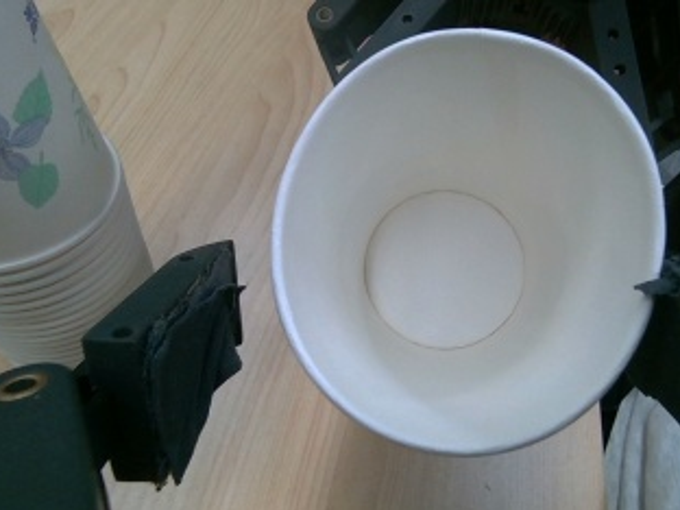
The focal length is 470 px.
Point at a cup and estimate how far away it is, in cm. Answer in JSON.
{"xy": [467, 232], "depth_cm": 13.5}
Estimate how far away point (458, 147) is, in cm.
12.0
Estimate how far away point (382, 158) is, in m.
0.117
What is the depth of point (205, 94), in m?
0.335
